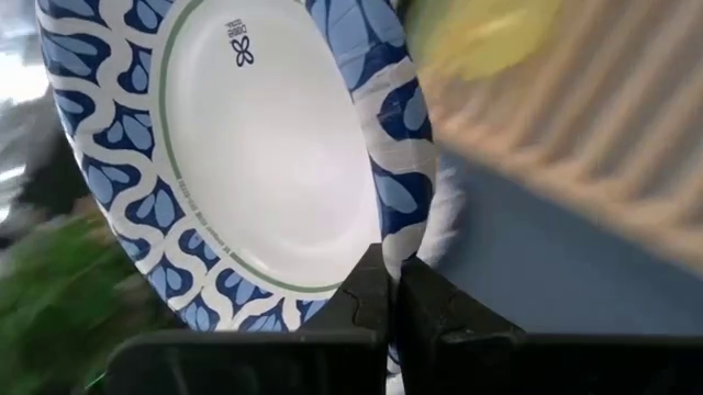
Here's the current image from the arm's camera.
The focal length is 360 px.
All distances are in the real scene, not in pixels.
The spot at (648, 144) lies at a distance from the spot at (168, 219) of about 27.0 centimetres.
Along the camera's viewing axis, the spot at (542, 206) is 40.1 centimetres out.
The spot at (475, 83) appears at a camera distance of 31.2 centimetres.
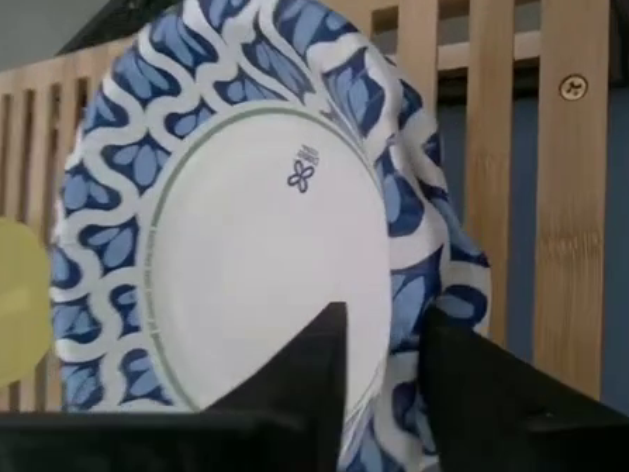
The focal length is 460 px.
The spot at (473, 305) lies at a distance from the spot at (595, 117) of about 8.5 centimetres.
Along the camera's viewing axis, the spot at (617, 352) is 27.3 centimetres out.
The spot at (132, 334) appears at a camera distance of 18.6 centimetres.
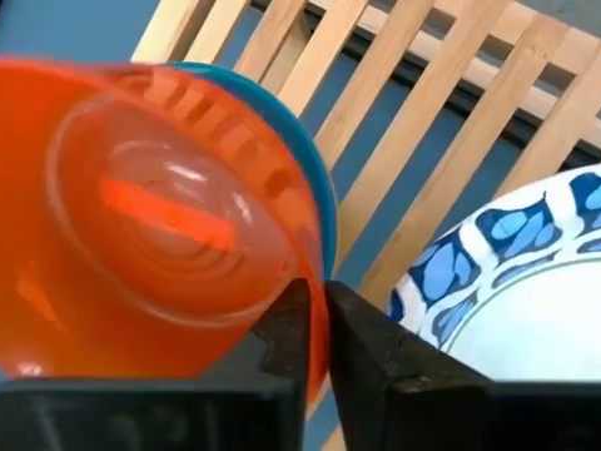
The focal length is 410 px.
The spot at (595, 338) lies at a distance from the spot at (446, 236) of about 8.2 centimetres.
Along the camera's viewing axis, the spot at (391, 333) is 7.3 centimetres out.
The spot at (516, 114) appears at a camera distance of 18.1 centimetres.
